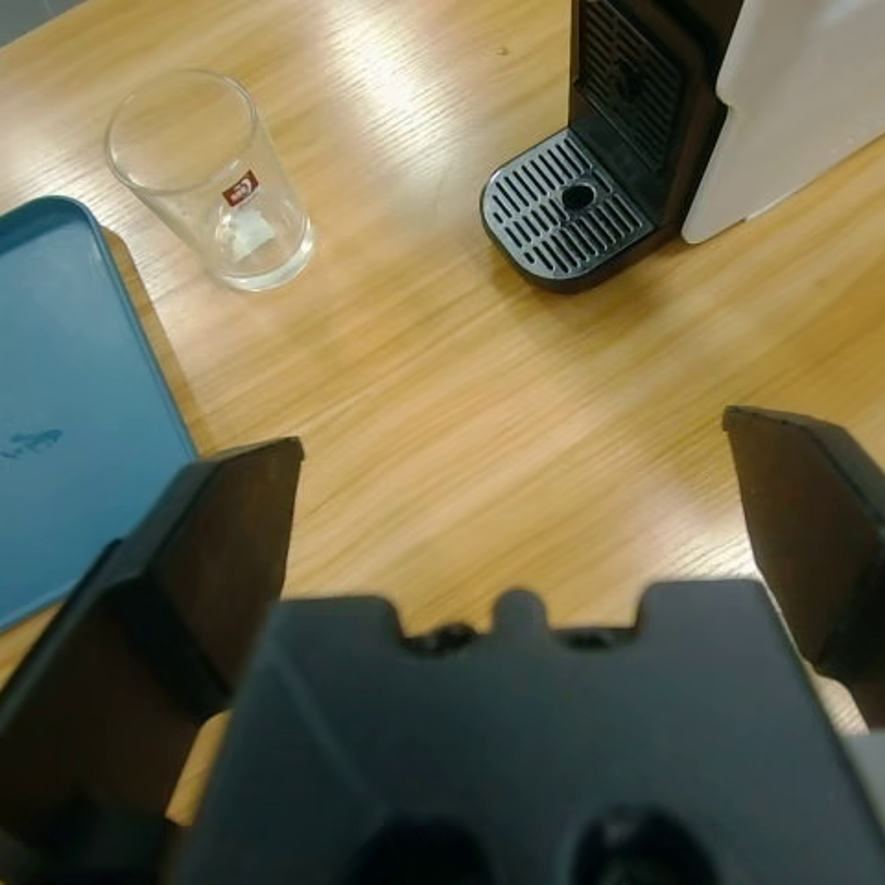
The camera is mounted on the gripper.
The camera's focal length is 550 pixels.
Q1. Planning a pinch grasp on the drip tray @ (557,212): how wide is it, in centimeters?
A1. about 8.7 centimeters

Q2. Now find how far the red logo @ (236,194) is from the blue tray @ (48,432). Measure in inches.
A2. about 7.0 inches

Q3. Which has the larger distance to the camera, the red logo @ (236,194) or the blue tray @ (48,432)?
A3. the blue tray

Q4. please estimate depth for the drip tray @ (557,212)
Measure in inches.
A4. about 12.0 inches

